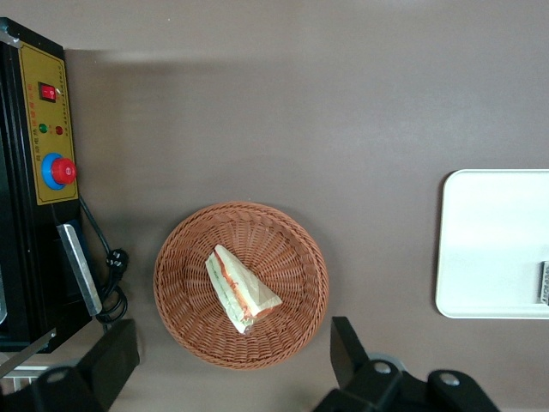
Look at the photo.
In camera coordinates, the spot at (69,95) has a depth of 576mm.
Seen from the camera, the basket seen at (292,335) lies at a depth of 583mm.
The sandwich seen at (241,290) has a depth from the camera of 512mm.
